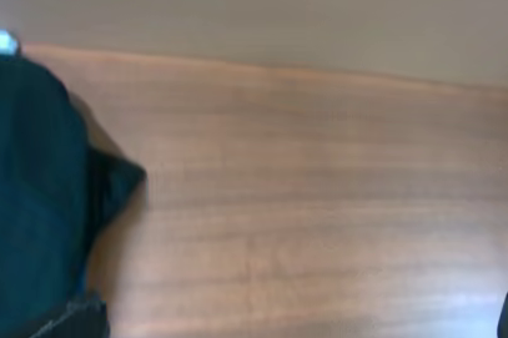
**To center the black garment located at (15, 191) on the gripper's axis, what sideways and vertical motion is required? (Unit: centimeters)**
25.1 cm left, 10.0 cm down

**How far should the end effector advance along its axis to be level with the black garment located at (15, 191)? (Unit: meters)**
0.231 m

